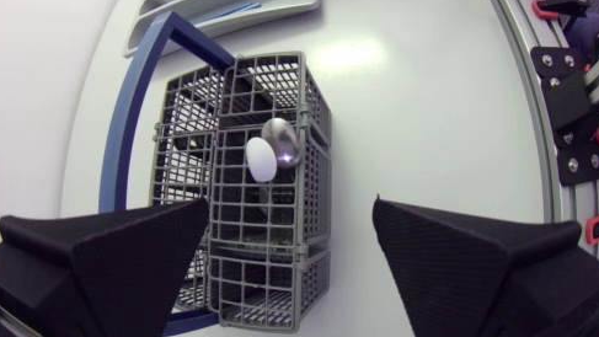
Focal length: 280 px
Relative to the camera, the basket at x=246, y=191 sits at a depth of 8.3in.
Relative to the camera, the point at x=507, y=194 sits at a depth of 9.5in.
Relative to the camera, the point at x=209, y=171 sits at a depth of 8.4in.
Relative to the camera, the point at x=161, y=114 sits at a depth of 9.7in.
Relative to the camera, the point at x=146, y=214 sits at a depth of 2.7in.
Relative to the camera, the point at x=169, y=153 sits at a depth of 9.2in.
